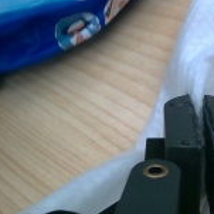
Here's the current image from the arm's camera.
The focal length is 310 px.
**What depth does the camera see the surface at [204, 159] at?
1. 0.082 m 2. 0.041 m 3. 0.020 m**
1.

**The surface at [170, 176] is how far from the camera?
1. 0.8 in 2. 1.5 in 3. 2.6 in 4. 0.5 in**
3.

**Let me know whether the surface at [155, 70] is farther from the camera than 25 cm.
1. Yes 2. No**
2.

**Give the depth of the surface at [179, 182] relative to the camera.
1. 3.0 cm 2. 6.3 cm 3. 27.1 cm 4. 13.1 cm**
2.

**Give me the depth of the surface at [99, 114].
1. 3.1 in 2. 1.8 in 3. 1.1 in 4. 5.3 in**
4.

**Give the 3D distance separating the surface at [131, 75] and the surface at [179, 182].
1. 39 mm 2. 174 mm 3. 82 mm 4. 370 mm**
3.

